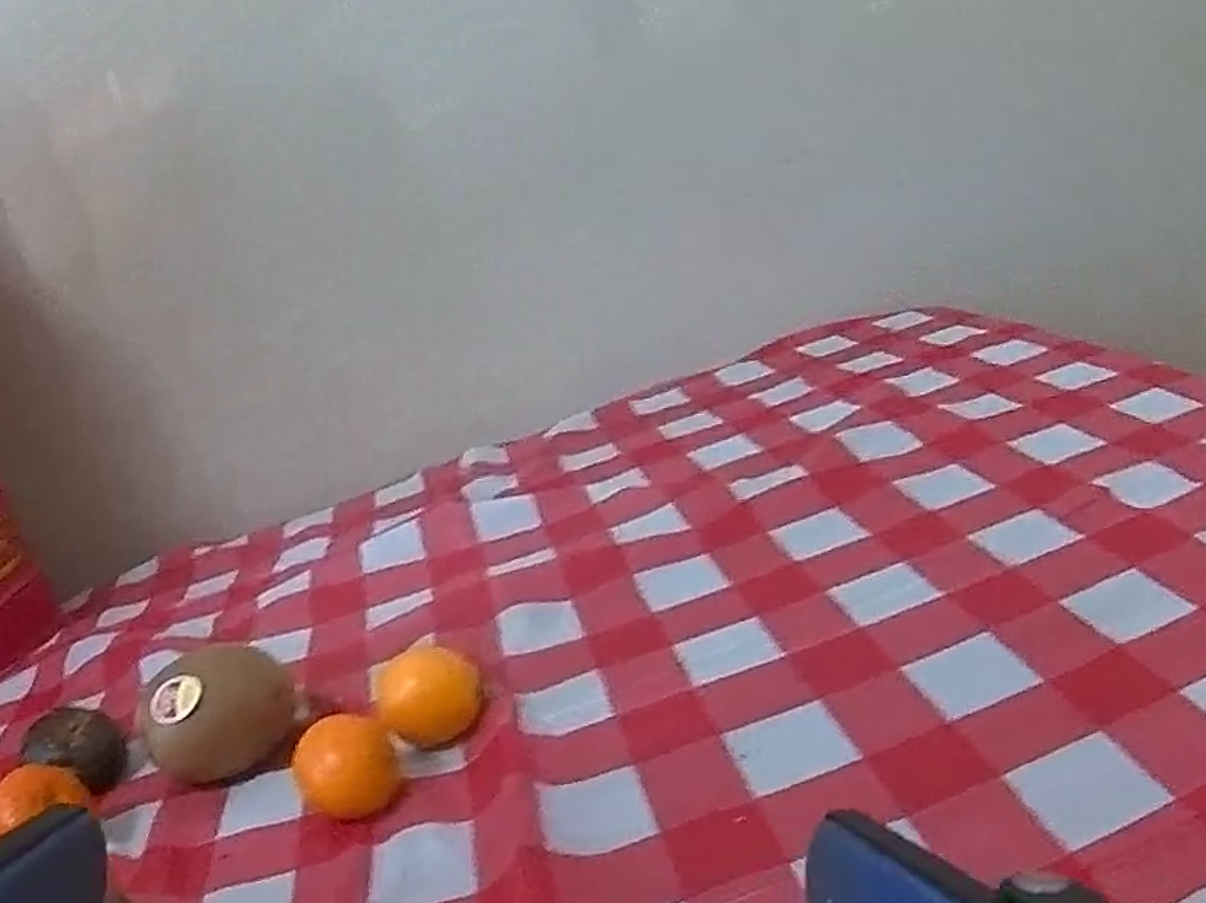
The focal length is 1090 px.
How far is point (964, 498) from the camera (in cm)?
37.3
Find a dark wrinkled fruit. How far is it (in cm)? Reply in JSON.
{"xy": [71, 739], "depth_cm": 39.1}
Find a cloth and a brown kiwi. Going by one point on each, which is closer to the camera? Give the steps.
Cloth: pixel (1025, 594), depth ≈ 30.0 cm
Brown kiwi: pixel (217, 713), depth ≈ 35.2 cm
Depths: 30.0 < 35.2
Closer: cloth
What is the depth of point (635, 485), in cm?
50.1
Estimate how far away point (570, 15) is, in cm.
59.0
